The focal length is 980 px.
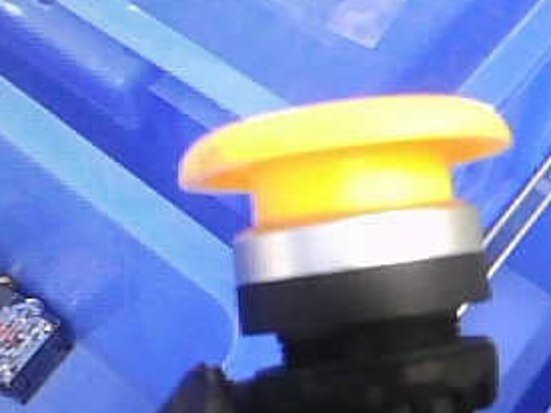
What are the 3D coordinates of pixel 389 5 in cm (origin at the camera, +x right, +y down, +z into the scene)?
(6.6, -11.6, 56.6)

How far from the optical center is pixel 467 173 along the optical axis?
1.362ft

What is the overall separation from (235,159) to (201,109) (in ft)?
0.802

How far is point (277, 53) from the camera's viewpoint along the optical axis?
1.790 feet

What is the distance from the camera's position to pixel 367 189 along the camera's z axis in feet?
0.352

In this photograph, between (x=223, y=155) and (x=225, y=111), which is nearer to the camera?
(x=223, y=155)

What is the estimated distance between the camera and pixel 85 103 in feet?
1.263

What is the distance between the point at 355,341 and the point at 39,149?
0.229 metres

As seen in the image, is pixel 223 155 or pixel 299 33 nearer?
pixel 223 155

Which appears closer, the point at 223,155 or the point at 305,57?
the point at 223,155

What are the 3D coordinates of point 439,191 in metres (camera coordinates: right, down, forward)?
(0.019, -0.002, 0.111)

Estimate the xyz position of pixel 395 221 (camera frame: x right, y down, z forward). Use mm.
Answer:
(13, 2, 106)

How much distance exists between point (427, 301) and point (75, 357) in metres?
0.360

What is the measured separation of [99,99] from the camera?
0.375 m

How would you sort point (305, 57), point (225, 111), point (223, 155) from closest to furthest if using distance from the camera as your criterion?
point (223, 155), point (225, 111), point (305, 57)

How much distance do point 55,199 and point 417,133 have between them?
24.1 centimetres

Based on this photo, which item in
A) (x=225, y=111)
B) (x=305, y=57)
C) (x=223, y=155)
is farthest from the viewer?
(x=305, y=57)

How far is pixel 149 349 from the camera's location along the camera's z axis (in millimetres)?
388

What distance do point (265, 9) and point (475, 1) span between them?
0.123 m

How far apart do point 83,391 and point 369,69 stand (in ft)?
0.751

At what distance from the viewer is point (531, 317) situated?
3.474ft

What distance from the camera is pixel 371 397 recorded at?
102mm

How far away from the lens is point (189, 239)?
0.306 m
